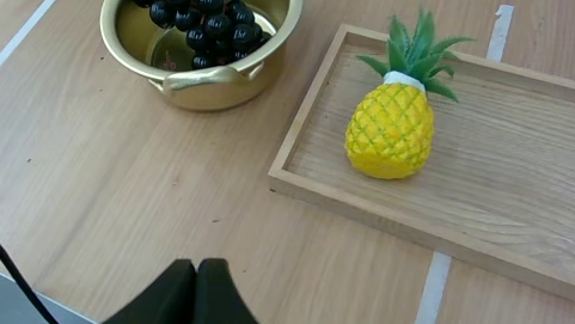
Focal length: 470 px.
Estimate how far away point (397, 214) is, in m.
0.317
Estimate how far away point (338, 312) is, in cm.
31.3
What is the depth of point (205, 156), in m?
0.387
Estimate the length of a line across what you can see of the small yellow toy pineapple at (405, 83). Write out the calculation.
Physical span ≈ 12.6 cm
Edge pixels: (380, 177), (425, 13)
Span in the image = √((425 - 380)² + (177 - 13)²) = 170 px
